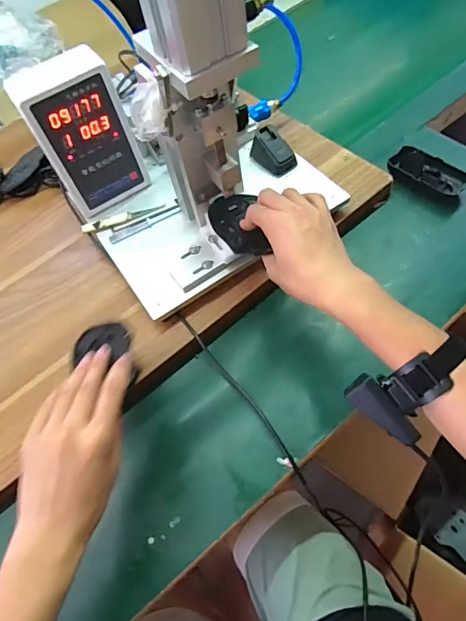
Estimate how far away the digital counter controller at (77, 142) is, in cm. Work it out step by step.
Edge pixels: (46, 59), (123, 200)
Real size ≈ 20.3 cm
Size in the image = √((123 - 46)² + (200 - 59)²) = 161 px
Focal length ≈ 430 px
Depth = focal length × real size / size in the image = 430 × 20.3 / 161 = 54.2 cm
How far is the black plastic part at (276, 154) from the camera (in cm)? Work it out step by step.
Edge pixels: (256, 130), (292, 169)
Real size ≈ 7.4 cm
Size in the image = √((292 - 256)² + (169 - 130)²) = 53 px
Depth = focal length × real size / size in the image = 430 × 7.4 / 53 = 60.0 cm
